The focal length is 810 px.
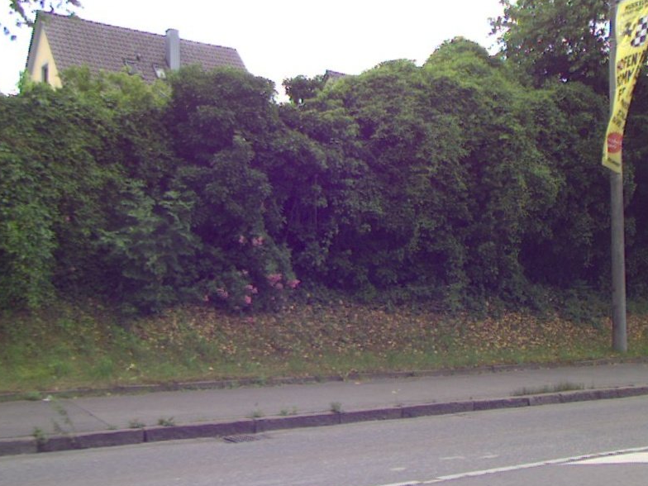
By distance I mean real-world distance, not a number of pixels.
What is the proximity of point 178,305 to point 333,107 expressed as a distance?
15.3 ft

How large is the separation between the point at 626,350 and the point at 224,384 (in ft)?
31.5

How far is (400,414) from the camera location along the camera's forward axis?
10.3 metres

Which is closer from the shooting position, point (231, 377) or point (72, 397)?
point (72, 397)

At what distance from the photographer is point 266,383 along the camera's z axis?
39.2 ft

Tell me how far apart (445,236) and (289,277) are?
12.6 ft

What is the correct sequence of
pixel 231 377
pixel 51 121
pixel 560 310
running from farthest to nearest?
pixel 560 310 → pixel 51 121 → pixel 231 377

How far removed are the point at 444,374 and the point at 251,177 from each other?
4.58 metres

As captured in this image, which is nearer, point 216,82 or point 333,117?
point 216,82

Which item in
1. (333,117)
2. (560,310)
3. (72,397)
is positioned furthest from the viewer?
(560,310)

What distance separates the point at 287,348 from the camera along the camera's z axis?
13.7 m

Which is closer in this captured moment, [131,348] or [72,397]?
[72,397]

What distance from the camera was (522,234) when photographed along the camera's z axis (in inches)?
732

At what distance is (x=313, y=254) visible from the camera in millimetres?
15441

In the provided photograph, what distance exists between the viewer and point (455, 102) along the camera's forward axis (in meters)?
16.8

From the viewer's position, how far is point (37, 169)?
1285 cm

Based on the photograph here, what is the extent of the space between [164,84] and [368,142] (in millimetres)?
4016

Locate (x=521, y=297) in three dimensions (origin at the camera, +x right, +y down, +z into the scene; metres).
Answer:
(4.47, 1.19, 18.50)

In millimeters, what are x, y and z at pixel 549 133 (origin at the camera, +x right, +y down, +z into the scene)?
(4985, -2337, 18218)

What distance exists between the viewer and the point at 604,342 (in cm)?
1741

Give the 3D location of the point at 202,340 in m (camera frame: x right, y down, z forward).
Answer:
(-1.99, 1.52, 13.22)

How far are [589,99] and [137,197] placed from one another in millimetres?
10617

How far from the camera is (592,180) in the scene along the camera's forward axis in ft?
60.3
